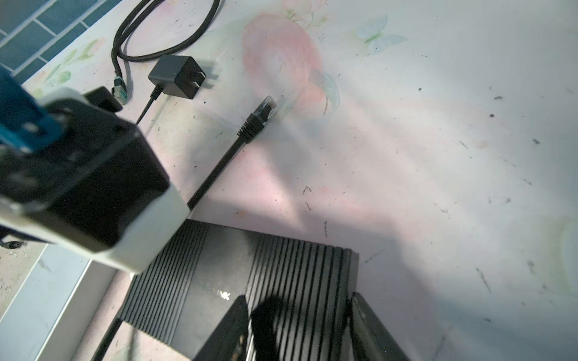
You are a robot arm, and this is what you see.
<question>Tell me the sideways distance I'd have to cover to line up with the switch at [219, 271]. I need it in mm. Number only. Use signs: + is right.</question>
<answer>-41</answer>
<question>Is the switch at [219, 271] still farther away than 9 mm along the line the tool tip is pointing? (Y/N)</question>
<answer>Y</answer>
